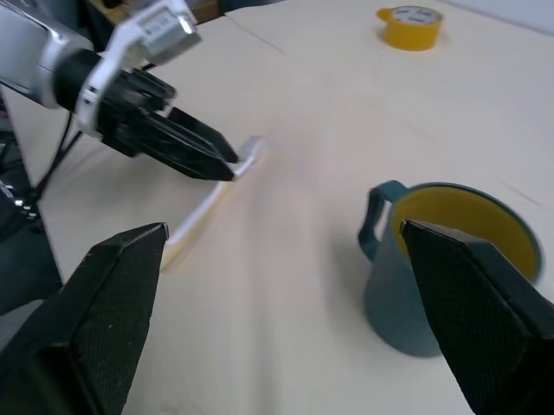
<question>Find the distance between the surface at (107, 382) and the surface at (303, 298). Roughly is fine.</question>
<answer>~214 millimetres</answer>
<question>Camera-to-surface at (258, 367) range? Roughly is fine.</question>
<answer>The camera is 235 millimetres from the surface at (258, 367).</answer>
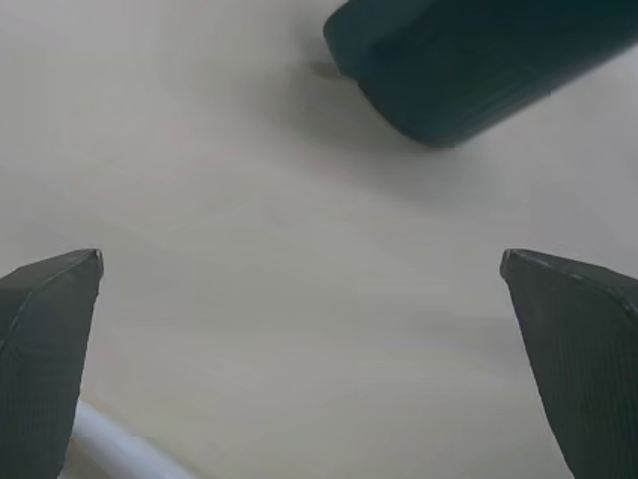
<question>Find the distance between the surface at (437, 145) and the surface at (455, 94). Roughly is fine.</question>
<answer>~23 millimetres</answer>
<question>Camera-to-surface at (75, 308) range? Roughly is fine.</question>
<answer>The camera is 88 millimetres from the surface at (75, 308).</answer>
